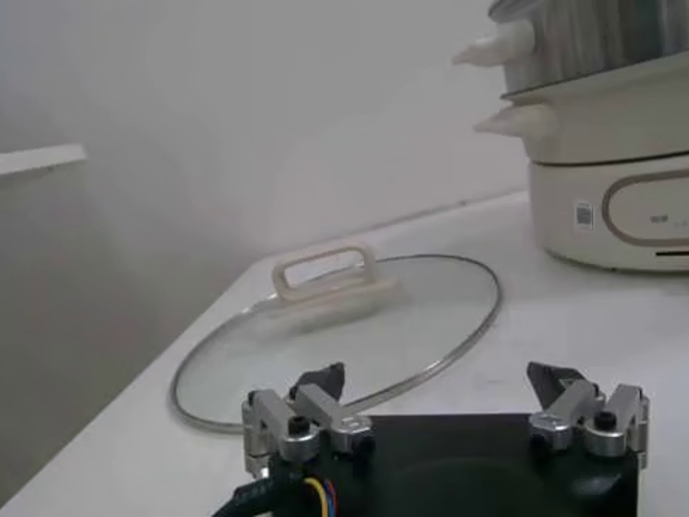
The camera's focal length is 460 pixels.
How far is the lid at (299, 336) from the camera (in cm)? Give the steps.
True size ≈ 29.1 cm
Endpoints: (187, 357), (500, 301)
Size in pixels = sqrt((500 - 187)^2 + (357 - 301)^2) = 318 px
Depth = focal length * true size / size in pixels = 460 * 29.1 / 318 = 42.1 cm
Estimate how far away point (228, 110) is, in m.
0.695
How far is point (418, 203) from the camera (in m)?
0.737
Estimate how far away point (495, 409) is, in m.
0.258
